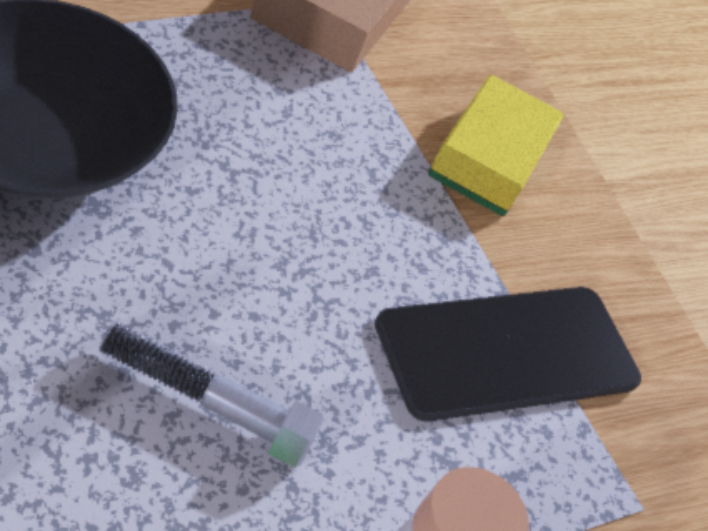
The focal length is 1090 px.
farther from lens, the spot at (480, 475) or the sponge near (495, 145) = the sponge near (495, 145)
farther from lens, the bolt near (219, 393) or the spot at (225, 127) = the spot at (225, 127)
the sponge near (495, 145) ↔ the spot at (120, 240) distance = 25.7cm
